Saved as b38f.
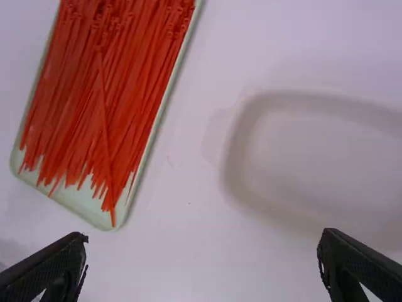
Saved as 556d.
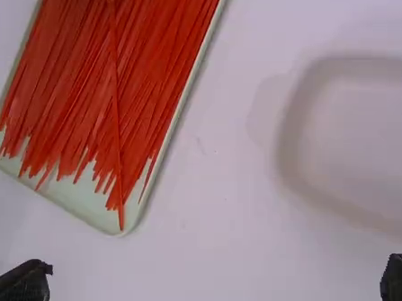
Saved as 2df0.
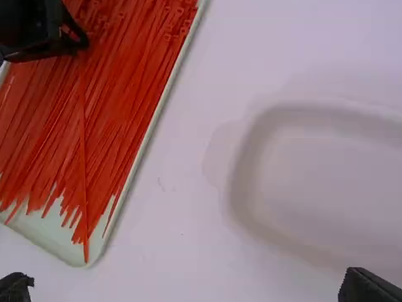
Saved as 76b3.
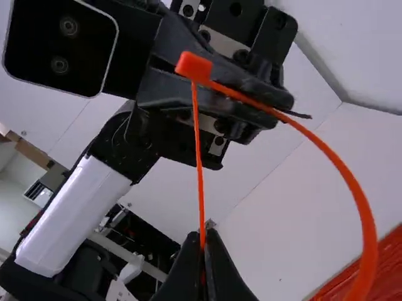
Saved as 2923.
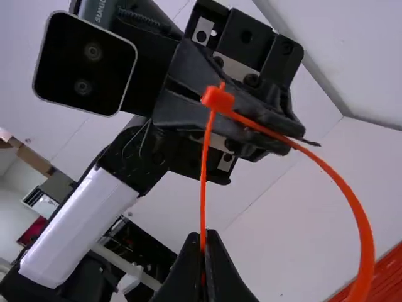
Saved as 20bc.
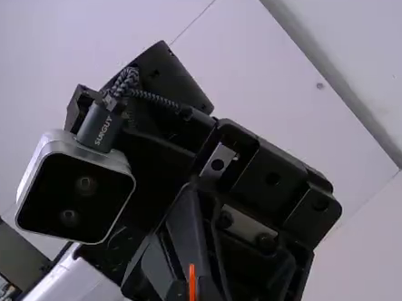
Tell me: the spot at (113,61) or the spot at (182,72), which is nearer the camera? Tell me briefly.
The spot at (182,72).
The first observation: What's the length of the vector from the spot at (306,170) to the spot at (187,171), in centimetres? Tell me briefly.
About 14.3 centimetres apart.
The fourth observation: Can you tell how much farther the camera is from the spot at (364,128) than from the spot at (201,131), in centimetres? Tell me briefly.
by 53.3 centimetres
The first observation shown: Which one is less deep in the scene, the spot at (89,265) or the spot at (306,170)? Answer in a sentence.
The spot at (306,170) is nearer.
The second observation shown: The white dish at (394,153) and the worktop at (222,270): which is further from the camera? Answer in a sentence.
The worktop is farther.
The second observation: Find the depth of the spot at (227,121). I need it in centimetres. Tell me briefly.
Depth: 35.5 centimetres.
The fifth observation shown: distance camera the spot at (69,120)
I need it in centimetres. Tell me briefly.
73.9 centimetres from the camera.
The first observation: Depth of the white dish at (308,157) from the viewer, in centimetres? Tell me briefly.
Estimated at 26.8 centimetres.
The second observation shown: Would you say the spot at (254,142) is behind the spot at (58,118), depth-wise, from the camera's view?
no
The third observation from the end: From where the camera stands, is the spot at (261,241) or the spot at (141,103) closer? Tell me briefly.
Closer: the spot at (141,103)
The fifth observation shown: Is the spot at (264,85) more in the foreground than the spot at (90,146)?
yes
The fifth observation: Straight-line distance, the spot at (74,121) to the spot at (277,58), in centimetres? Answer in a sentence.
I get 74.2 centimetres.
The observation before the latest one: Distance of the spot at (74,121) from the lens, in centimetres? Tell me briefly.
74.1 centimetres or so.
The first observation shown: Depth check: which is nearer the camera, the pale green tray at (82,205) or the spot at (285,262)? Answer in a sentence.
That would be the spot at (285,262).
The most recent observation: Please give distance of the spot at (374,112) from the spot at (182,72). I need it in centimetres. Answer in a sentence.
I'd say 72.2 centimetres.
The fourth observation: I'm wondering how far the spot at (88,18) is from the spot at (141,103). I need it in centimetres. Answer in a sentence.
That's roughly 4.4 centimetres.
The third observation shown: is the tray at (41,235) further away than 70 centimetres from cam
no
